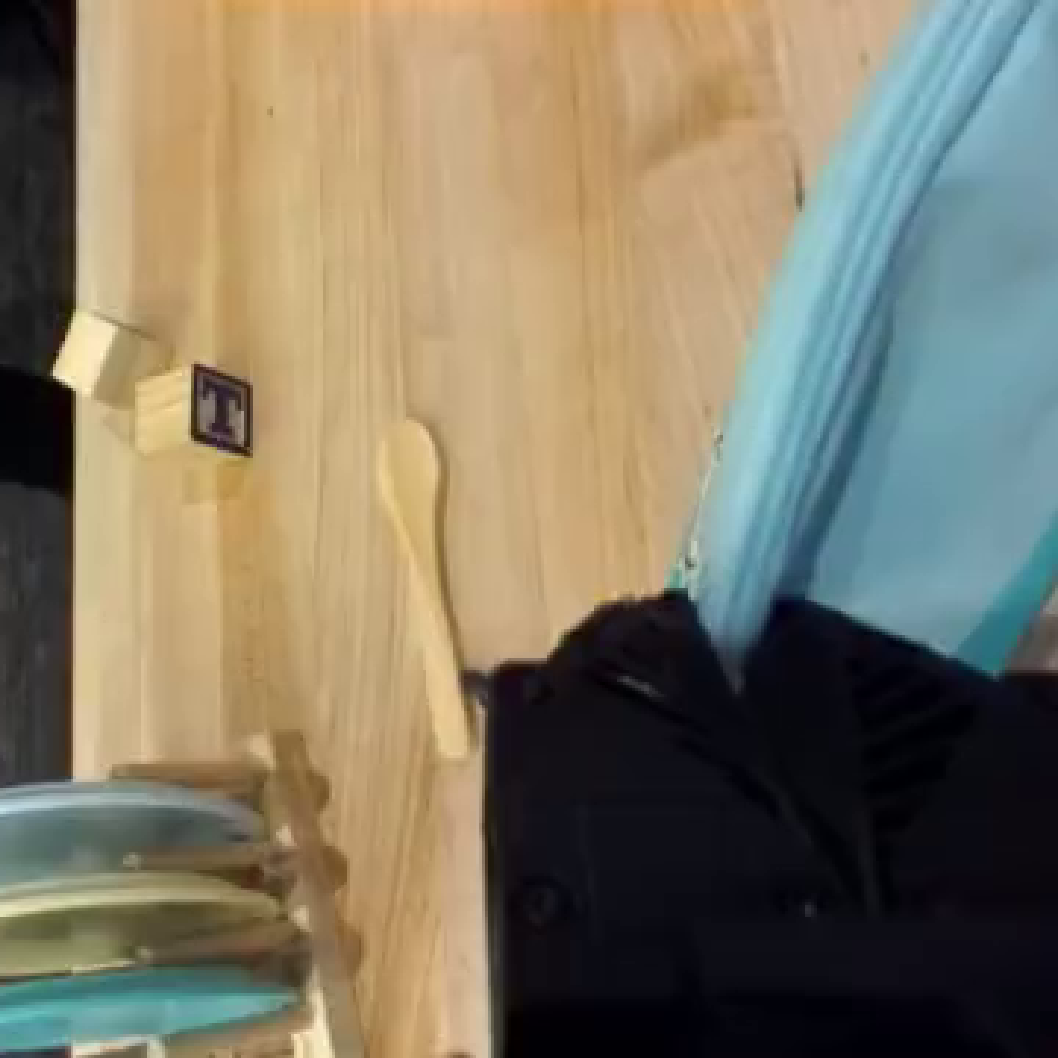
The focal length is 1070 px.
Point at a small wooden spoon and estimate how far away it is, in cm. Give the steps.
Position in the image: (407, 454)
Endpoints: (401, 425), (457, 758)
Apparent size = √((457 − 401)² + (758 − 425)²) = 338 px
Actual size ≈ 10.9 cm
Depth = focal length × actual size / apparent size = 1070 × 10.9 / 338 = 34.5 cm
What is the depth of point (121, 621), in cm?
42.6
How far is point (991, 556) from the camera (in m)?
0.208
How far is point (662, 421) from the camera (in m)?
0.305
